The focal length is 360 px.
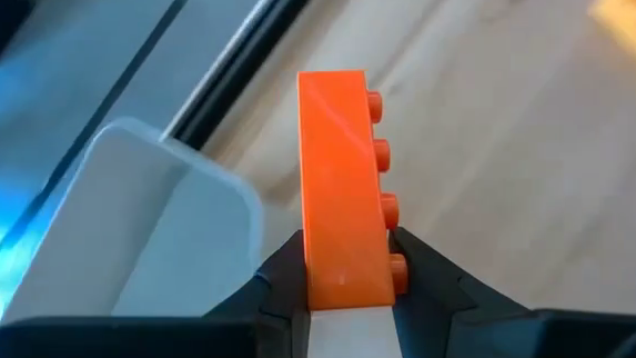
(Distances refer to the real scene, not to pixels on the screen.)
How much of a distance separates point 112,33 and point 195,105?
5.855ft

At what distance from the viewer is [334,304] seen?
7.8 cm

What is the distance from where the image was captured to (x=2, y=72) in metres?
1.97

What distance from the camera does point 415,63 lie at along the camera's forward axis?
0.830 feet

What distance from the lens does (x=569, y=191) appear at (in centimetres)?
20.3

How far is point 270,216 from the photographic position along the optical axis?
26.5 centimetres

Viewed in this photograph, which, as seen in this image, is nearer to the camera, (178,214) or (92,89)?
(178,214)

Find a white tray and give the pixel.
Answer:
(172, 238)

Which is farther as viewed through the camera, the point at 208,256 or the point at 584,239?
the point at 208,256

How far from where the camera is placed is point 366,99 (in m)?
0.10

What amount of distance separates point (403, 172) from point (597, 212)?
0.358 feet

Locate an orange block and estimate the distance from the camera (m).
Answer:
(343, 182), 0.088 m

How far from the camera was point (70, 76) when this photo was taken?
174.9 cm

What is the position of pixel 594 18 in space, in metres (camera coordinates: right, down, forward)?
(0.169, -0.098, 0.219)

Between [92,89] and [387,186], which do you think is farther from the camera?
[92,89]

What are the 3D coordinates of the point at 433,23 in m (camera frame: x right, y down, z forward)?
(0.082, -0.109, 0.255)

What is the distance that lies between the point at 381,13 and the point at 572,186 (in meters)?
0.17

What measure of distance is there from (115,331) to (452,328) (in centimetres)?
5.4

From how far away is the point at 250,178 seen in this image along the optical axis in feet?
0.91
